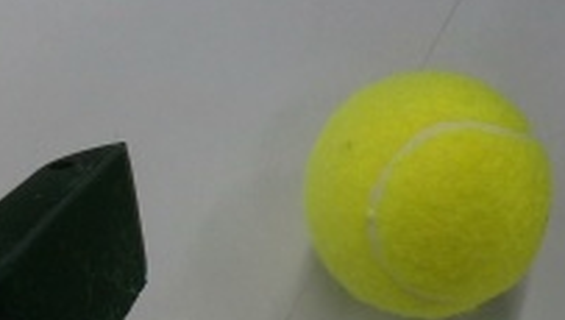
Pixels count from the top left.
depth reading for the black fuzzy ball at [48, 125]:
not found
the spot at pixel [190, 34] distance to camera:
24.2 centimeters
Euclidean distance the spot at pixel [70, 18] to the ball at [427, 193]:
16.5 centimeters
